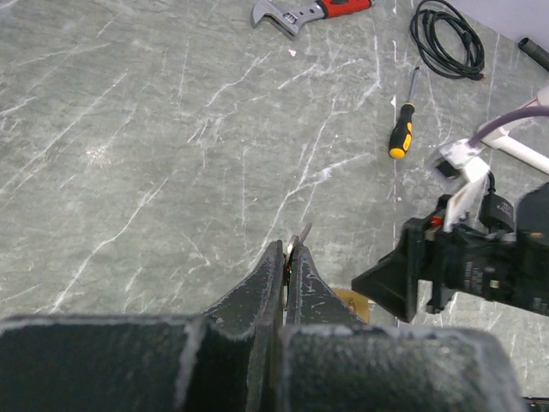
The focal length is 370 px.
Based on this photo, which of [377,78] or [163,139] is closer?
[163,139]

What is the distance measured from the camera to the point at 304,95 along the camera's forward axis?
513mm

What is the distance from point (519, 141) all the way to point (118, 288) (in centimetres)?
71.5

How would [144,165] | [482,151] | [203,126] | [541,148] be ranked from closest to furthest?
1. [144,165]
2. [203,126]
3. [482,151]
4. [541,148]

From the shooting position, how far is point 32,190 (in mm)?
368

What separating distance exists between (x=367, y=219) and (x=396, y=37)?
0.343 m

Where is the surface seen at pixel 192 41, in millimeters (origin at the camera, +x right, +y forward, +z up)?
(-102, 475, 206)

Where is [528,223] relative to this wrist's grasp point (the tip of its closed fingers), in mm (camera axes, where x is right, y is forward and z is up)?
(164, 86, 7)

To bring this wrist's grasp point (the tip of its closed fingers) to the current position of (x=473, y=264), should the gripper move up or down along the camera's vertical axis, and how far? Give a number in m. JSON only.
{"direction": "down", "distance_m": 0.032}

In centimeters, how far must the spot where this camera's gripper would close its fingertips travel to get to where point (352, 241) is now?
34.0

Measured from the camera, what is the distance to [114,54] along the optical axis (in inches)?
17.09

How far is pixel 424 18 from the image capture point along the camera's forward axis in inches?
25.79

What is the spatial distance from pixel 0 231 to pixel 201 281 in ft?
0.598

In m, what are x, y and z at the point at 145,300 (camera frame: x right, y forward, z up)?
(-0.126, 0.374, -0.093)

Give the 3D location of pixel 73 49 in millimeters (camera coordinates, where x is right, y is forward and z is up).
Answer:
(-217, 420, 170)

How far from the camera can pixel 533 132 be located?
2.274 feet

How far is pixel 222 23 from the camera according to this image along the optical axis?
49.9 centimetres

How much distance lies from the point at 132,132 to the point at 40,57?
117 millimetres

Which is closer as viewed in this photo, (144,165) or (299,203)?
(144,165)

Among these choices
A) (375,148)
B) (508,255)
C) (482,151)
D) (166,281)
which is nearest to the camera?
(508,255)

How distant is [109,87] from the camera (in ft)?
1.384

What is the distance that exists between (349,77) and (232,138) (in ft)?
0.725

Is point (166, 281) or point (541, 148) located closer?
point (166, 281)

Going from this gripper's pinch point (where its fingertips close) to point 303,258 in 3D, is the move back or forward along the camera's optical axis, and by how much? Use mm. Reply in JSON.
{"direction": "back", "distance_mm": 28}

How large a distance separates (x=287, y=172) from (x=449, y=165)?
0.208m

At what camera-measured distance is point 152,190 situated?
0.406m

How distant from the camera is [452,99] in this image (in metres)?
0.628
